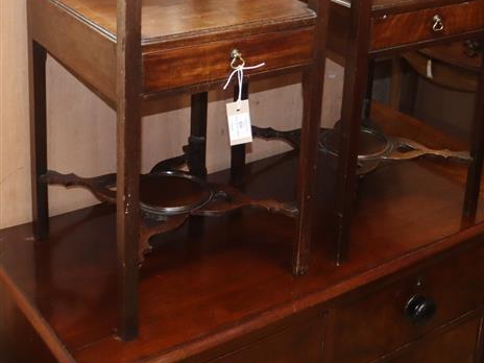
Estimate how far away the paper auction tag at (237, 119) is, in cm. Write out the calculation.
Opposite edges: (237, 100), (242, 144)
True span ≈ 6.6 cm
Apparent span = √((242 - 237)² + (144 - 100)²) = 44 px
Focal length ≈ 880 px
Distance from the camera = focal length · true span / apparent span = 880 · 6.6 / 44 = 132.0 cm
